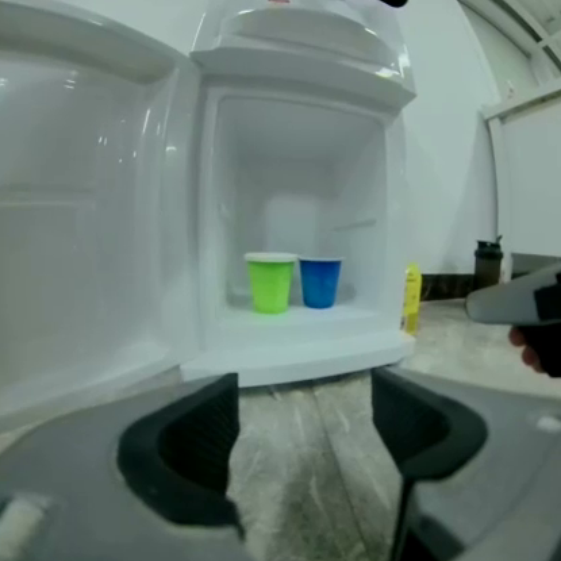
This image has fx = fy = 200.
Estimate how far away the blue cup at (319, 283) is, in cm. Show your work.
Real size: about 5.4 cm
Edges: (300, 283), (338, 283)
Size in the image = 338 - 300 = 38 px
Distance from the camera = focal length * real size / size in the image = 200 * 5.4 / 38 = 28.4 cm
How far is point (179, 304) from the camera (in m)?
0.178
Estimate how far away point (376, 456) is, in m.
0.132
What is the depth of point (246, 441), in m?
0.147
